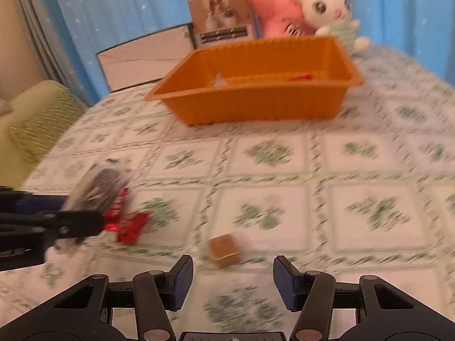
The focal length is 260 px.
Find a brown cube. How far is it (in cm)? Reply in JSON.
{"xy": [224, 251], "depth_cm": 18.5}
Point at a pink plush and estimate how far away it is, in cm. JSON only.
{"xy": [278, 10], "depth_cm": 45.7}
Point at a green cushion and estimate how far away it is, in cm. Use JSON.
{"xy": [35, 135], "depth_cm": 92.9}
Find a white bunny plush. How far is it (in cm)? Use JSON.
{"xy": [326, 11], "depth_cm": 40.5}
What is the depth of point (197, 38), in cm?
51.9
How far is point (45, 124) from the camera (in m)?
0.963
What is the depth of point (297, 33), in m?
0.474
